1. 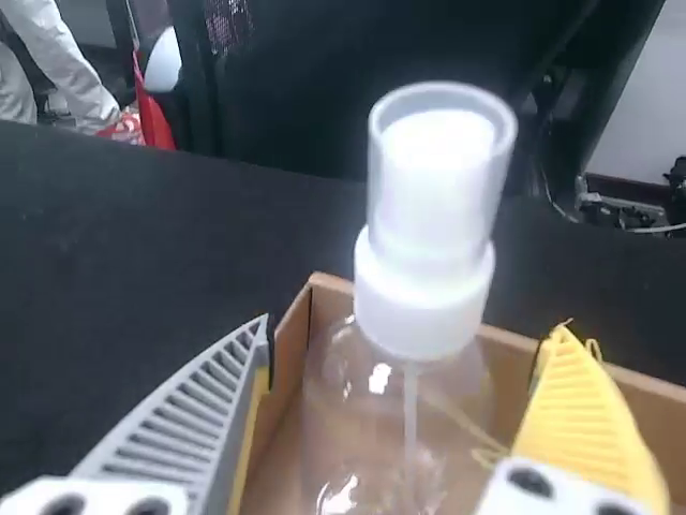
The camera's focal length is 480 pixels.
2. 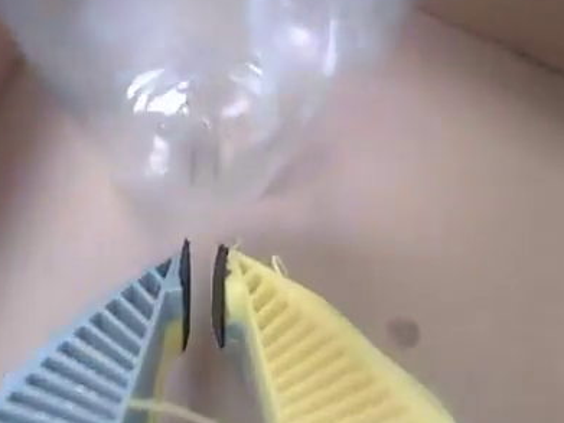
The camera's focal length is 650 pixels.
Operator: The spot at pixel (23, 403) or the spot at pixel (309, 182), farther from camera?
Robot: spot at pixel (309, 182)
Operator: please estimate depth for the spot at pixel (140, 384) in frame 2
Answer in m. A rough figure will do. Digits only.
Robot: 0.10
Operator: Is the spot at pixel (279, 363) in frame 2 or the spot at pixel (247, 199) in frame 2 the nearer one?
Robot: spot at pixel (279, 363) in frame 2
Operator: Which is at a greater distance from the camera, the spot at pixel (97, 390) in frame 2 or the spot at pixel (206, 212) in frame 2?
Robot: spot at pixel (206, 212) in frame 2
